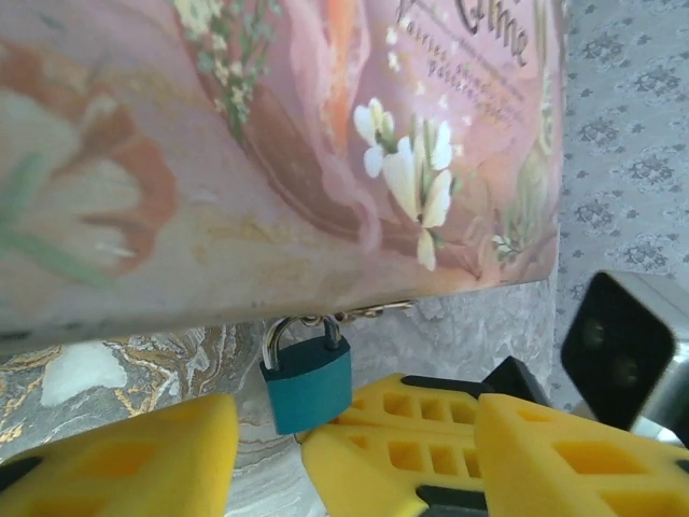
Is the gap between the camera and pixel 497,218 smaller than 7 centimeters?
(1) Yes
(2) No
2
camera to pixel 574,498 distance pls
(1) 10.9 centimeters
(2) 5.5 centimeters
2
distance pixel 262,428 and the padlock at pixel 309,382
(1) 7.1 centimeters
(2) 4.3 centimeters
1
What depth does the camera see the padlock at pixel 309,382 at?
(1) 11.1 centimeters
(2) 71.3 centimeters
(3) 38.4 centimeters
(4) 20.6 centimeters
1
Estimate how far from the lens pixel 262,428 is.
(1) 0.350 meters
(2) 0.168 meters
2
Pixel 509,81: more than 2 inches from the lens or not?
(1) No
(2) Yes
2
